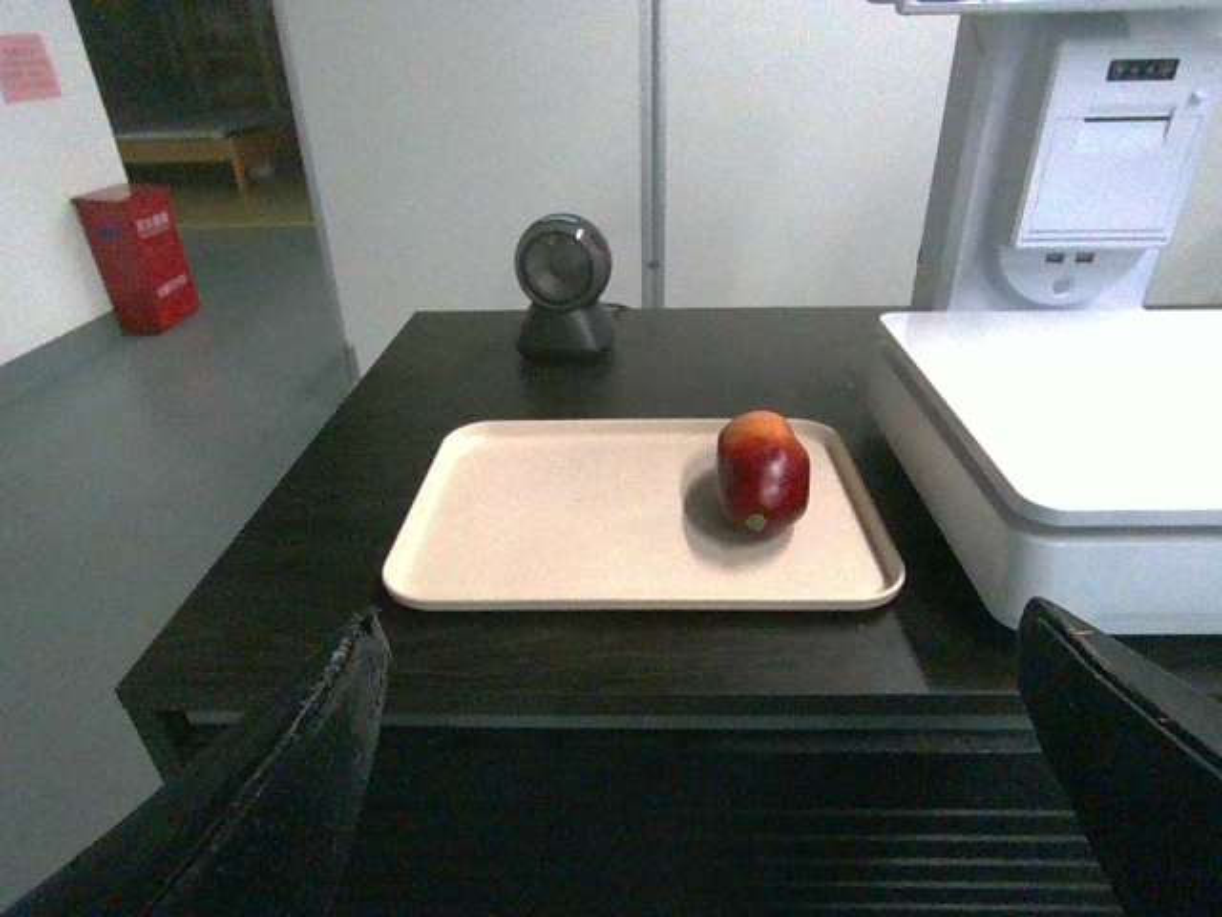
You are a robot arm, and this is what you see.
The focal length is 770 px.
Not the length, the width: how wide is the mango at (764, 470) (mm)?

approximately 57 mm

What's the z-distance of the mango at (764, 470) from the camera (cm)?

approximately 46.1 cm

